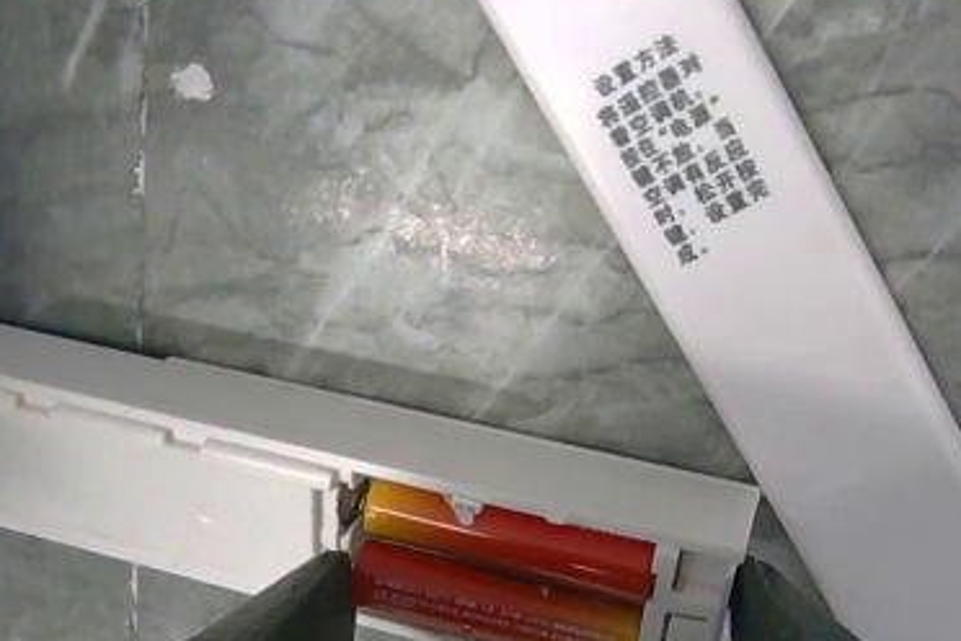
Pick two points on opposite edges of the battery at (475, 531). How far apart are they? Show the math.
True span ≈ 4.2 cm
Edge pixels: (365, 504), (653, 576)
Span in pixels = √((653 − 365)² + (576 − 504)²) = 297 px
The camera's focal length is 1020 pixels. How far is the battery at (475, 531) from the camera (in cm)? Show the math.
Depth = focal length × true span ÷ span in pixels = 1020 × 4.2 ÷ 297 = 14.4 cm
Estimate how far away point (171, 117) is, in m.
0.155
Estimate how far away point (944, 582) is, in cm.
14.9
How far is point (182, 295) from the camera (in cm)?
16.8
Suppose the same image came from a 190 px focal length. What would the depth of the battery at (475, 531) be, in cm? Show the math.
Depth = focal length × true span ÷ span in pixels = 190 × 4.2 ÷ 297 = 2.7 cm
